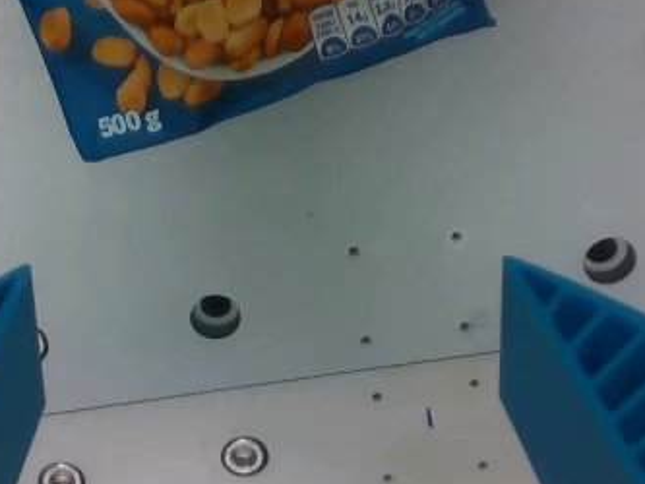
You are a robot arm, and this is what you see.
**What distance separates the surface at (x=225, y=132) from the camera? Answer in cm.**
42.9 cm

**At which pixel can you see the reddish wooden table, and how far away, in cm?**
reddish wooden table not visible

